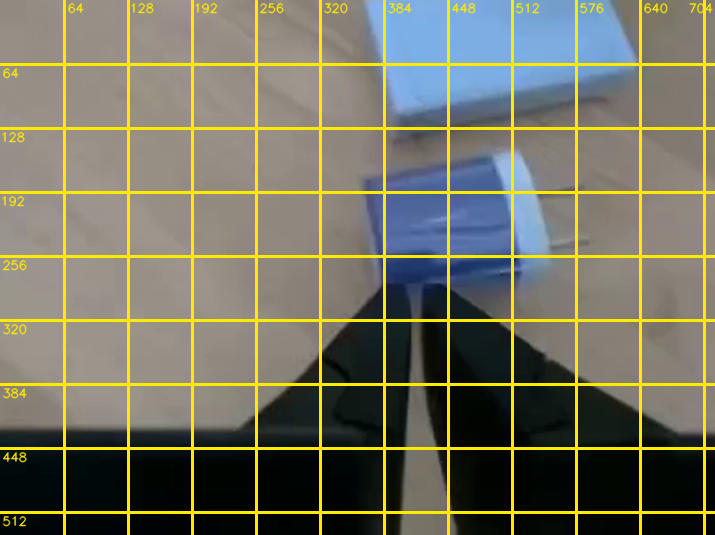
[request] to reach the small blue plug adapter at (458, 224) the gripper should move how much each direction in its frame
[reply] right: 0.4 in; up: 0.4 in; forward: 0.6 in
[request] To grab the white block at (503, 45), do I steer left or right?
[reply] right
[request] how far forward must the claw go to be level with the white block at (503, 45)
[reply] approximately 2.2 in
